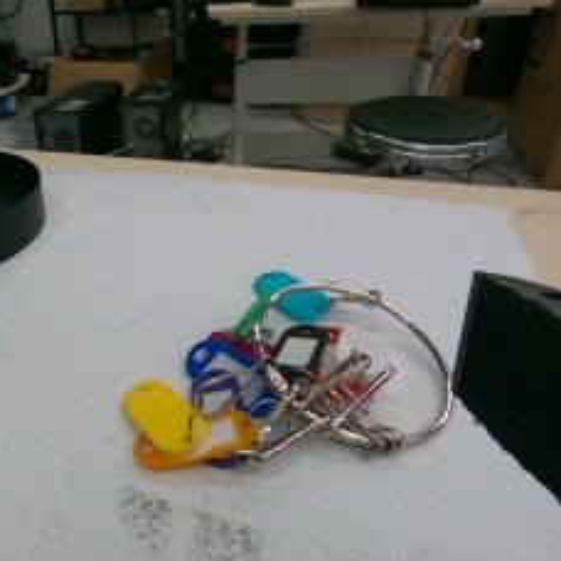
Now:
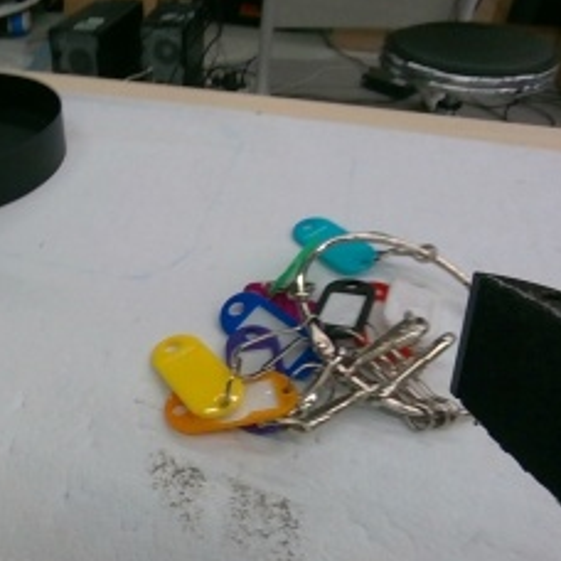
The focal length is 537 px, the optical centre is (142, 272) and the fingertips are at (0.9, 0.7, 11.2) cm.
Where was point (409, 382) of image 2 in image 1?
[358, 414]
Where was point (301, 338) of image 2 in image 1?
[258, 377]
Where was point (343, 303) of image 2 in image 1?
[298, 346]
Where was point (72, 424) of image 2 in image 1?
[47, 466]
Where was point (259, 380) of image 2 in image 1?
[221, 417]
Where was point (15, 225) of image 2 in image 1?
out of view
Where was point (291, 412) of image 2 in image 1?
[249, 444]
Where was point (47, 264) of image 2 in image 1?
[27, 321]
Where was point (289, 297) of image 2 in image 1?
[248, 342]
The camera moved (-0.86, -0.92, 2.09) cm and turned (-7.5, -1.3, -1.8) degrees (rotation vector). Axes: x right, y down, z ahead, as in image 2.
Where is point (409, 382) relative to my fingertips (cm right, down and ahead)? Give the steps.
Same point in image 1: (358, 414)
Lens distortion: small
With the camera's turn undone = (358, 414) rotated by (7.5, 1.3, 1.8) degrees = (363, 349)
Shift in x = 363 - 409 = -46 px
Pixels from centre = 363 - 142 = 221 px
Depth = (focal length × move right - pixels from centre × move ahead) / shift = (537 × (-0.86) - 221 × 2.09) / (-46) = (-461.82 - 461.89) / (-46) = -923.71 / (-46) = 20.1 cm
Right of the camera = (x - centre x) × depth / focal length = (409 - 142) × 20.1 / 537 = 10.0 cm
Down from the camera = (y - centre y) × depth / focal length = (382 - 272) × 20.1 / 537 = 4.1 cm
Offset = (right, down, depth) - fingertips = (10.0, 4.1, 20.1) - (0.9, 0.7, 11.2) = (9.1, 3.4, 8.9) cm
Between the fingers? no
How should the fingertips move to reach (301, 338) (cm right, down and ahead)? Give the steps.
Same point in image 1: (258, 377)
Lens distortion: small
With the camera's turn undone = (258, 377) rotated by (7.5, 1.3, 1.8) degrees = (266, 310)
Shift in x = 266 - 301 = -35 px
Pixels from centre = 266 - 142 = 124 px
Depth = (focal length × move right - pixels from centre × move ahead) / shift = (537 × (-0.86) - 124 × 2.09) / (-35) = (-461.82 - 259.16) / (-35) = -720.98 / (-35) = 20.6 cm
Right of the camera = (x - centre x) × depth / focal length = (301 - 142) × 20.6 / 537 = 6.1 cm
Down from the camera = (y - centre y) × depth / focal length = (338 - 272) × 20.6 / 537 = 2.5 cm
Offset = (right, down, depth) - fingertips = (6.1, 2.5, 20.6) - (0.9, 0.7, 11.2) = (5.2, 1.8, 9.4) cm
Between the fingers? no
